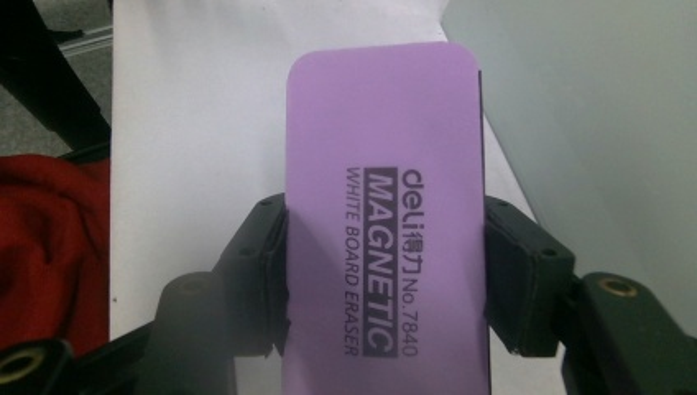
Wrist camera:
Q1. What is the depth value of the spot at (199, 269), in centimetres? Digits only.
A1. 15.8

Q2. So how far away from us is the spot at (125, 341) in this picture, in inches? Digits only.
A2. 2.5

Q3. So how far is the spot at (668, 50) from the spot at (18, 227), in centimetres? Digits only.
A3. 34.2

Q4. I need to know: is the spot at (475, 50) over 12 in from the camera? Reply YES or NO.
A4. NO

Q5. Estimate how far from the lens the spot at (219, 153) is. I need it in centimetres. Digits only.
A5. 18.1

